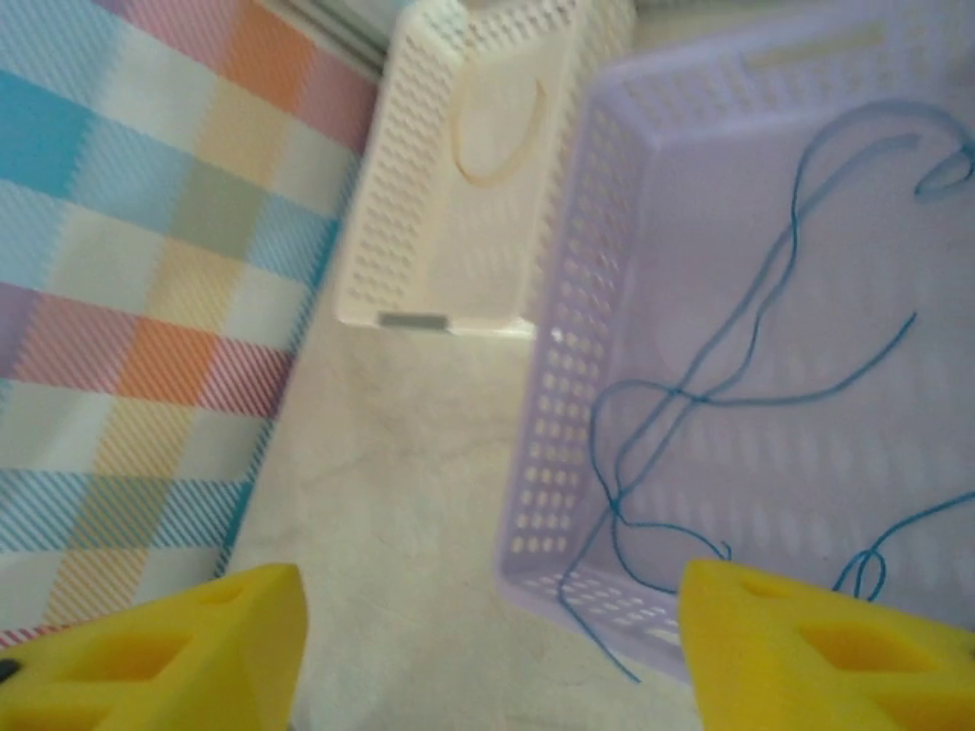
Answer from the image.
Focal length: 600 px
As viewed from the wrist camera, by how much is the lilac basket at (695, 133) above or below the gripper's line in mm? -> up 36 mm
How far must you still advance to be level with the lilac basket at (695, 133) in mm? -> around 371 mm
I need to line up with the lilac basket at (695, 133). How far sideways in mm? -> right 144 mm
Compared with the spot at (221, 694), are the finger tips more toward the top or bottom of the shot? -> top
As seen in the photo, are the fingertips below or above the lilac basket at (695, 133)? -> below
